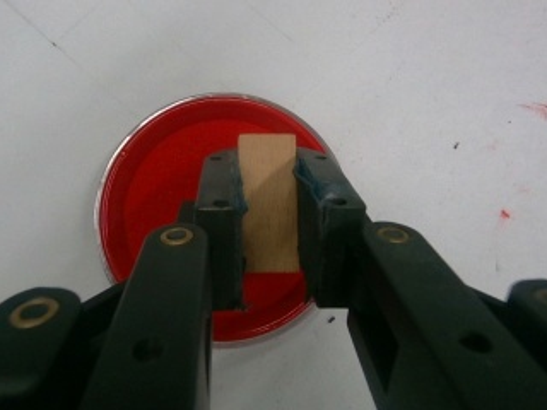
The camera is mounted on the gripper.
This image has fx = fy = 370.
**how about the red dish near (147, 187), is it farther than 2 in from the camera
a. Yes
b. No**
a.

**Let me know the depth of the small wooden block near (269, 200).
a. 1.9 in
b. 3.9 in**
b.

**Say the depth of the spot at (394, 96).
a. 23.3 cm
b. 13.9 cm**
b.

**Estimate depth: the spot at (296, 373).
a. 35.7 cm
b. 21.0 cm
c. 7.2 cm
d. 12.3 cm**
d.

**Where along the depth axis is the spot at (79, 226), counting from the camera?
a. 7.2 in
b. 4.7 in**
b.

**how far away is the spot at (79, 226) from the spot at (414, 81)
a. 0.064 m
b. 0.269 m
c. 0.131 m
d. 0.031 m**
c.

